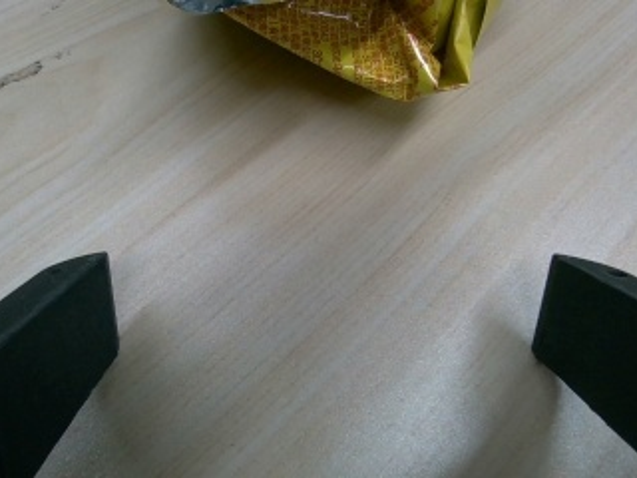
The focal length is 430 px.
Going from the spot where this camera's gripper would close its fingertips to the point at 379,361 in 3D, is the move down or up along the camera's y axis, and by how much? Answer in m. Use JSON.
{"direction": "down", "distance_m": 0.021}

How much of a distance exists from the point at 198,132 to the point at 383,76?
2.18 inches

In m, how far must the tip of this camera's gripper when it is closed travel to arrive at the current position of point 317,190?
0.022

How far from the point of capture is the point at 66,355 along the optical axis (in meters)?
0.066

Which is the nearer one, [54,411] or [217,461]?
[54,411]

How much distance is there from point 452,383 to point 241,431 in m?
0.049

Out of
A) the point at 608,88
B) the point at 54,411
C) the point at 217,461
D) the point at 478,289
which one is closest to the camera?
the point at 54,411

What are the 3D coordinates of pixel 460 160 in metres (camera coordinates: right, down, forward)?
(0.041, -0.023, 0.128)

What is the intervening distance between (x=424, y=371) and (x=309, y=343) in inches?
1.07

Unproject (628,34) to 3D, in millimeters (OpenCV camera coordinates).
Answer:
(106, -70, 156)

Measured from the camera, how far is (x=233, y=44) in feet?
0.466

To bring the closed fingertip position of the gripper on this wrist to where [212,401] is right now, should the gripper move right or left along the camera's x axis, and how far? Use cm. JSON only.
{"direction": "left", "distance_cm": 2.5}

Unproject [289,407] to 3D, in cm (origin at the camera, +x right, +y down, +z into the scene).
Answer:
(-0.7, 3.7, 9.6)

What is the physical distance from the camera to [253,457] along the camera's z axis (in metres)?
0.091

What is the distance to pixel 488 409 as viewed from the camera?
0.325 ft

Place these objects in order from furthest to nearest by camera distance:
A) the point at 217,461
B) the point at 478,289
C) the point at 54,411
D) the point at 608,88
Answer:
the point at 608,88 > the point at 478,289 > the point at 217,461 > the point at 54,411

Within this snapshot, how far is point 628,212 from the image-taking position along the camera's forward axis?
123mm

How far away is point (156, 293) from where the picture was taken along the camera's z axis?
0.104 m

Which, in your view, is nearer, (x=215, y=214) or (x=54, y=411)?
(x=54, y=411)

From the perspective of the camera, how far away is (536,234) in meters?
0.119

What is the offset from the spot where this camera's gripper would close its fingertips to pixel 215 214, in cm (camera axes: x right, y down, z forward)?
(-2.9, -1.4, 0.1)

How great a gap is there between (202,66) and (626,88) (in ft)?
0.446

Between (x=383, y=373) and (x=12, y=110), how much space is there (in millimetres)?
131

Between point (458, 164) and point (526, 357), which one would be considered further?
point (458, 164)

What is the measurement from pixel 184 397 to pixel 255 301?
2.7 centimetres

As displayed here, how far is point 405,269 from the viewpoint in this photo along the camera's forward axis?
11.2 centimetres

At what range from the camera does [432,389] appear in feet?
0.328
